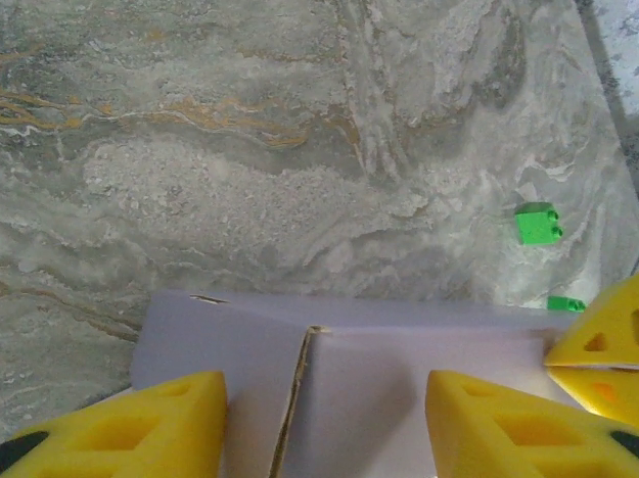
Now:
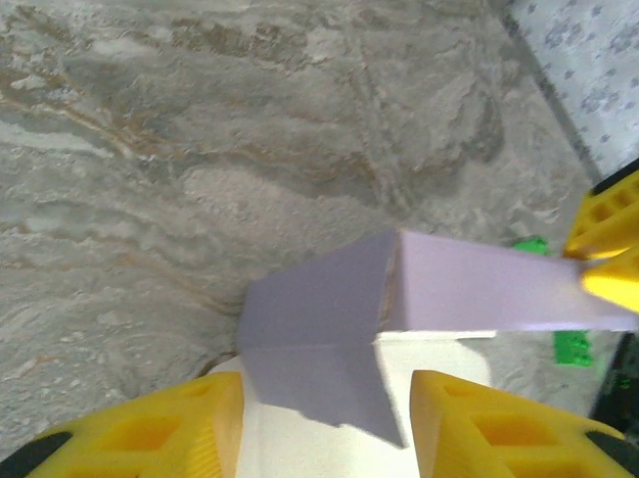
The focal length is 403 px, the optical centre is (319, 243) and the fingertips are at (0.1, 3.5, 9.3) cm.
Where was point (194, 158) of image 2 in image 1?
[98, 128]
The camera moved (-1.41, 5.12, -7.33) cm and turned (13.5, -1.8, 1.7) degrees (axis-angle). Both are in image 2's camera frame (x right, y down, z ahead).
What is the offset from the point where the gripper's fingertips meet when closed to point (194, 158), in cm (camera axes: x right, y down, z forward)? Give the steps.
In image 1: (98, 128)
Lens distortion: small
Without the rotation = (98, 128) rotated by (-13.5, 1.8, -1.7) degrees = (120, 233)
Shift in y = 233 - 158 = 75 px
Pixels from centre = 233 - 243 = -10 px
Depth = (focal length · move down - pixels from centre · move ahead) / shift = (403 · 5.12 - (-10) · (-7.33)) / 75 = (2063.36 - 73.3) / 75 = 1990.06 / 75 = 26.5 cm
Right of the camera = (x - centre x) · depth / focal length = (194 - 319) · 26.5 / 403 = -8.2 cm
Down from the camera = (y - centre y) · depth / focal length = (158 - 243) · 26.5 / 403 = -5.6 cm
From the fingertips = (right, down, depth) - fingertips = (-8.2, -5.6, 26.5) - (0.1, 3.5, 9.3) = (-8.3, -9.1, 17.2) cm
Between the fingers? no
